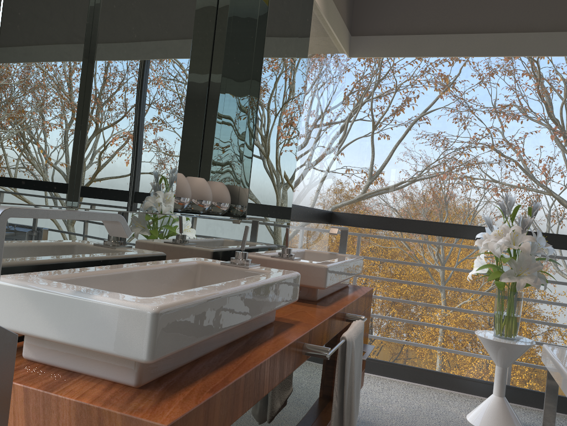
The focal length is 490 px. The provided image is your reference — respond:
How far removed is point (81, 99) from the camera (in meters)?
1.10

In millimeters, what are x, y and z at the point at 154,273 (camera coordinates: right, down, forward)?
(-325, 165, 1232)

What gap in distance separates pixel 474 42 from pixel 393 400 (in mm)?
2316

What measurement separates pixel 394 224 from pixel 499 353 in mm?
1068

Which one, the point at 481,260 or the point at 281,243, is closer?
the point at 281,243

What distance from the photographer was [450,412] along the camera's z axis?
280 centimetres

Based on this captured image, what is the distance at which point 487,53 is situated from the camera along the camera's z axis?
3.19 meters

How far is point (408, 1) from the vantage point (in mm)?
3383

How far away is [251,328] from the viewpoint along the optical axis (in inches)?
48.7

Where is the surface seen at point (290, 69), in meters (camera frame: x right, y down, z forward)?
(0.03, -0.65, 2.31)

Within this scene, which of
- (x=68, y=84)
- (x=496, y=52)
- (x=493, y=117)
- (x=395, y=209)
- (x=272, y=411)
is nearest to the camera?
(x=68, y=84)

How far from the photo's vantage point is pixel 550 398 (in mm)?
2483

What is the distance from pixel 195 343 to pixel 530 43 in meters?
3.10

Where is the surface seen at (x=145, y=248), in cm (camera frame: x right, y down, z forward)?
(-39, 11, 139)

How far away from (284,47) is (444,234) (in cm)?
174

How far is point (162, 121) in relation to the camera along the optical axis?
138 cm

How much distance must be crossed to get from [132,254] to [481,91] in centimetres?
486

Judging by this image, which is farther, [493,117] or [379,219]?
[493,117]

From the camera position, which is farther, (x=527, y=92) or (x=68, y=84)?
(x=527, y=92)

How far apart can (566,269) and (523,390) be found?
14.4m

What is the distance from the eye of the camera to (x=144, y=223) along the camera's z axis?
4.50ft

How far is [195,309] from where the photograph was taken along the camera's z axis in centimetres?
85

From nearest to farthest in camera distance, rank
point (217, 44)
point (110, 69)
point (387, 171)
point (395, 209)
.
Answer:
point (110, 69) < point (217, 44) < point (387, 171) < point (395, 209)
